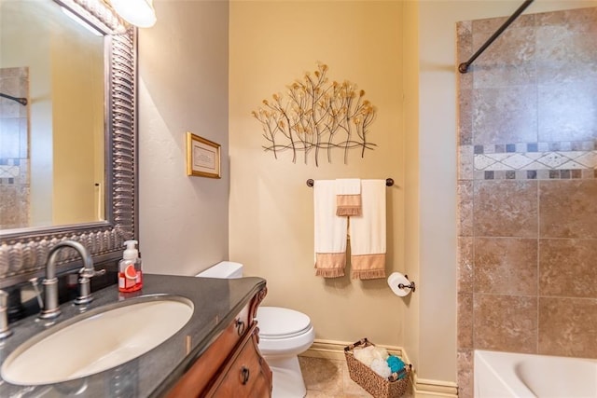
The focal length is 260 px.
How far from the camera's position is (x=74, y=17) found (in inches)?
33.3

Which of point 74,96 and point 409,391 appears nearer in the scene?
point 74,96

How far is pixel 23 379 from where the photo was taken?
49 centimetres

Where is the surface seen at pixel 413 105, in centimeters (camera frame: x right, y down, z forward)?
(69, -56, 155)

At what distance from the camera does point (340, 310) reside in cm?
190

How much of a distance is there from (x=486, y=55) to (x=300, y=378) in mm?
2125

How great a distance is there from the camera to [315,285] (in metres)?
1.93

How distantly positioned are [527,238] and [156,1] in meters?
2.21

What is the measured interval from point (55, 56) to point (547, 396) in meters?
2.48

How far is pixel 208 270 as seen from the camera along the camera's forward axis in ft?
5.32

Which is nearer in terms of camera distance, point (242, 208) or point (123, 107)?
point (123, 107)

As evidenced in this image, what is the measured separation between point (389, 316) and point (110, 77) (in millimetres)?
2067

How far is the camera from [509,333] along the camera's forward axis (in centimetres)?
136

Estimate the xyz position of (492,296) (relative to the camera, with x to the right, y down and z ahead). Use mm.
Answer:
(1037, 522, 1373)

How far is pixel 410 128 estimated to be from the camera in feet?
5.29

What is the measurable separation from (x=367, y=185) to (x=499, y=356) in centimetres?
117

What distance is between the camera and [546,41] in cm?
134

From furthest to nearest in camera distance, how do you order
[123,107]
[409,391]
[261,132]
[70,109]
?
[261,132], [409,391], [123,107], [70,109]

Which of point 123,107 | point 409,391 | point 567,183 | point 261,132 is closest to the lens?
point 123,107

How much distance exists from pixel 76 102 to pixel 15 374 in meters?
0.78

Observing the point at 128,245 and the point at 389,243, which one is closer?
the point at 128,245

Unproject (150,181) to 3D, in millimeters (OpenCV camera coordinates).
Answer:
(-681, -82, 1187)

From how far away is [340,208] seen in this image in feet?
5.80
